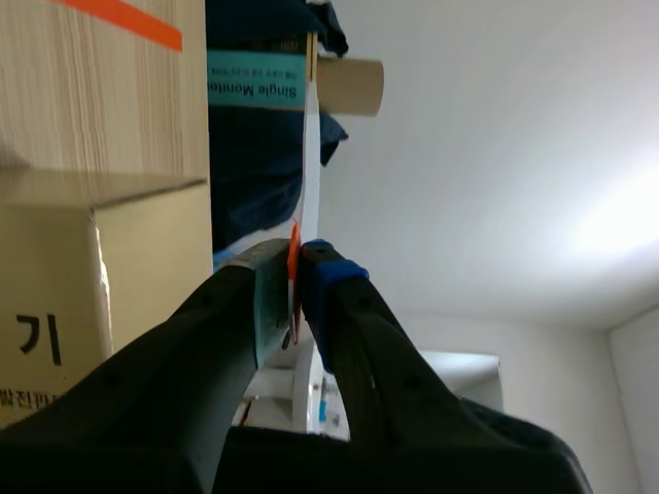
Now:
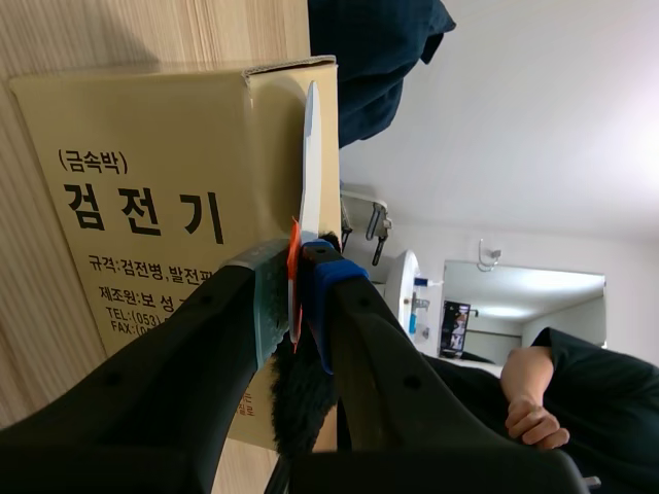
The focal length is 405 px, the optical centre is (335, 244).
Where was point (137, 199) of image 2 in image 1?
out of view
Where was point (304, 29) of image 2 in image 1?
[203, 132]
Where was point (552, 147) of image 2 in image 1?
[444, 239]
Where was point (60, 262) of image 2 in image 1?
out of view
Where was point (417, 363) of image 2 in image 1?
on the gripper
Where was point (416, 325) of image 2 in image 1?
[326, 413]
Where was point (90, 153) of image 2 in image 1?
out of view
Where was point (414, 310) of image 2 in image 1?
[324, 396]
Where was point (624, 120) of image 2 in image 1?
[499, 219]
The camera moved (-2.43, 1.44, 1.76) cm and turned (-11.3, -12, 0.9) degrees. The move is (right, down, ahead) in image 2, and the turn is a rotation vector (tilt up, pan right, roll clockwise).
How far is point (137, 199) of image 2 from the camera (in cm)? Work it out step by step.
Same point in image 1: out of view, so can't triangulate
Depth ≈ 15.4 cm
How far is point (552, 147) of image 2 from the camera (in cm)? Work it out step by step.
Same point in image 1: (444, 239)
Lens distortion: small
Corrected for the turn = (444, 239) rotated by (11.3, 12, -0.9) degrees = (545, 151)
Shift in x = 545 − 552 = -7 px, too small to triangulate
Depth ≈ 151.8 cm
